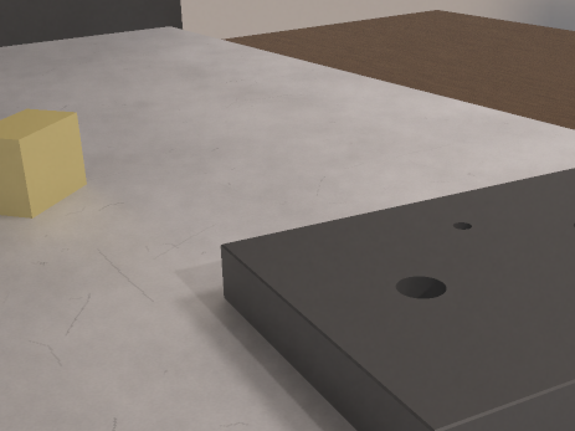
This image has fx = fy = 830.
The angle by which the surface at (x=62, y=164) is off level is 90 deg.
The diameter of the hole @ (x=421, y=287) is 1.3 centimetres.
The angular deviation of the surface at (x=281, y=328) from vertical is 0 deg.
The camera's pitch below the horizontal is 21 deg.
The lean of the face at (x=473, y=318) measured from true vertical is 90 deg.
